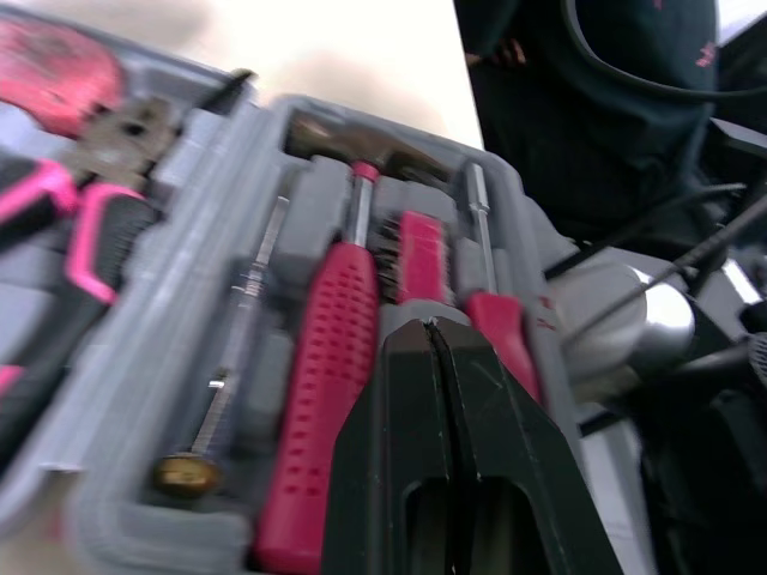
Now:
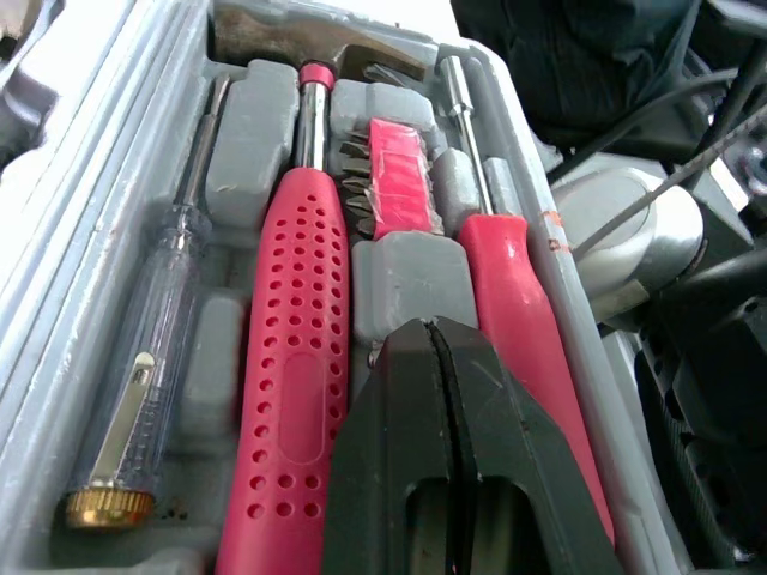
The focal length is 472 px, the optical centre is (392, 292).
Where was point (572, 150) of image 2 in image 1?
[586, 243]
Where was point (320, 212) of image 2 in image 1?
[358, 278]
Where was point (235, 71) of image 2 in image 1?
[303, 163]
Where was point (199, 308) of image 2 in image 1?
[263, 342]
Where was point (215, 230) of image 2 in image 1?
[279, 285]
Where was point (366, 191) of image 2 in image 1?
[393, 265]
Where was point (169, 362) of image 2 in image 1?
[237, 378]
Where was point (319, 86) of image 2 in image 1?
[365, 180]
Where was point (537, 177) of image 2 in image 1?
[534, 267]
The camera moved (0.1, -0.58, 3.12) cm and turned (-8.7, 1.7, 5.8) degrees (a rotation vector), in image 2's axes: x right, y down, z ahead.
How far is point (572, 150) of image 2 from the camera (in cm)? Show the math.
Same point in image 1: (586, 243)
Lens distortion: small
Without the rotation = (586, 243) rotated by (8.7, -1.7, -5.8) degrees = (566, 151)
Shift in x = 566 − 572 = -6 px, too small to triangulate
Estimated depth ≈ 83.6 cm
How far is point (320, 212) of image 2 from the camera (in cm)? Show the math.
Same point in image 1: (358, 278)
Lens distortion: small
Without the rotation = (358, 278) rotated by (8.7, -1.7, -5.8) degrees = (338, 210)
Shift in x = 338 − 320 = 18 px
Pixels from centre = 338 − 392 = -54 px
Depth = (focal length × move right − pixels from centre × move ahead) ÷ shift = (472 × 0.1 − (-54) × 3.12) ÷ 18 = (47.2 − (-168.48)) ÷ 18 = 215.68 ÷ 18 = 12.0 cm
